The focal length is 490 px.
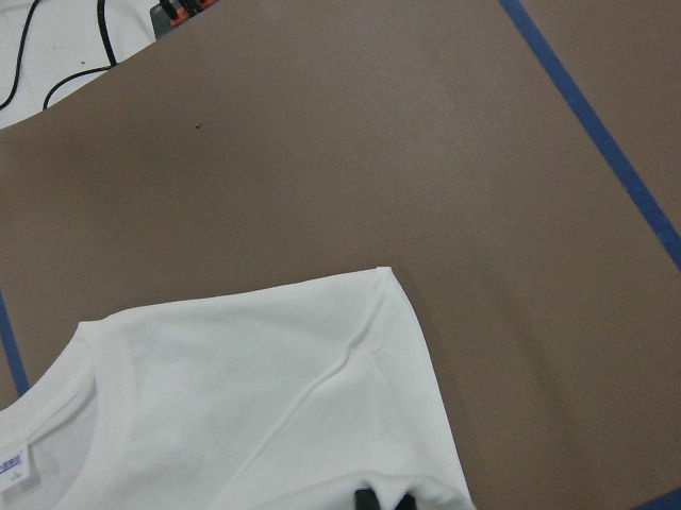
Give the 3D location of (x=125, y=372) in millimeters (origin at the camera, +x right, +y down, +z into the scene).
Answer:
(-140, 77, 318)

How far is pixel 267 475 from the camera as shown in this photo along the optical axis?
0.287 m

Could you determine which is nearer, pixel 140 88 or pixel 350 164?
pixel 350 164

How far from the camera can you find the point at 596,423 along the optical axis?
259 millimetres

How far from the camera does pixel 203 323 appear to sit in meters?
0.314

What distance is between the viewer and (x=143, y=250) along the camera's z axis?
0.337 m

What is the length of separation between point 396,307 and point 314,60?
178 mm

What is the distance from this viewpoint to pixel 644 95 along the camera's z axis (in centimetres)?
28.4

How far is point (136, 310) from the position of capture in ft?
1.061

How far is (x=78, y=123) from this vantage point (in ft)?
1.202

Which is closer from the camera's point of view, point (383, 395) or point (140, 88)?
point (383, 395)

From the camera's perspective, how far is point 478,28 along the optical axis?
12.38 inches

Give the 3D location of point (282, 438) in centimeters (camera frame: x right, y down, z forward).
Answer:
(-3.5, 10.9, 28.9)

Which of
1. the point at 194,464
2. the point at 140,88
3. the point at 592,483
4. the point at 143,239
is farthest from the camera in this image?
the point at 140,88

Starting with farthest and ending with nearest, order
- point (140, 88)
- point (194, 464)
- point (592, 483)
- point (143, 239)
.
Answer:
point (140, 88)
point (143, 239)
point (194, 464)
point (592, 483)

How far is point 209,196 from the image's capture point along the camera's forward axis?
0.334 m

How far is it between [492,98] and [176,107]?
8.53 inches

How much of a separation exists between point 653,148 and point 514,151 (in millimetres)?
75

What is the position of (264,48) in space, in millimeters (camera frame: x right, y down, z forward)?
(-54, -144, 345)

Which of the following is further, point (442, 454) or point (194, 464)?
point (194, 464)

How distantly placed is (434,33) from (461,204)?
0.117 metres

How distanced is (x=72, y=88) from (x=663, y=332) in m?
0.540

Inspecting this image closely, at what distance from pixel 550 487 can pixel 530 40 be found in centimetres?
26.0
